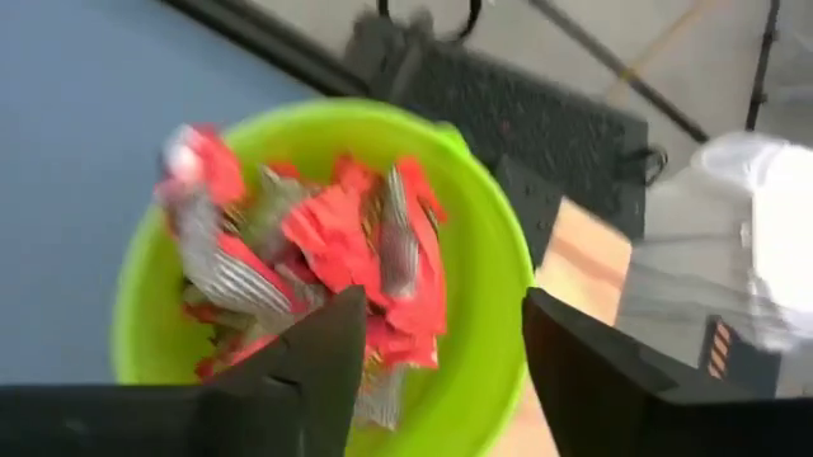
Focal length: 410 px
Measured left/right from the fingertips, the lime green basket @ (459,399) sits 11 mm right.
To be level with the lime green basket, the gripper must still advance 43 mm.
Viewed through the wrist-mounted camera, the lime green basket is displaced vertically from the gripper's boresight by 74 mm down.
